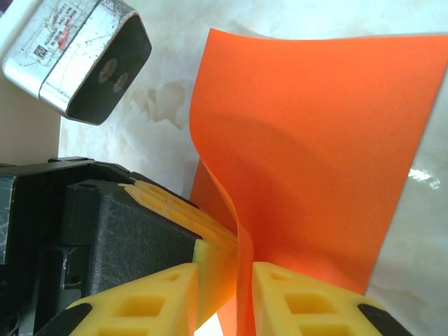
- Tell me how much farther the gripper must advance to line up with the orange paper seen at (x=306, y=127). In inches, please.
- 1.4 inches
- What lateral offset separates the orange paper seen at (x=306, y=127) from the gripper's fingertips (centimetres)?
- 3.2 centimetres right
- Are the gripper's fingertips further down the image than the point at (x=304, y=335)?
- no
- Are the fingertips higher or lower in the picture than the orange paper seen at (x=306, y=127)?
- lower
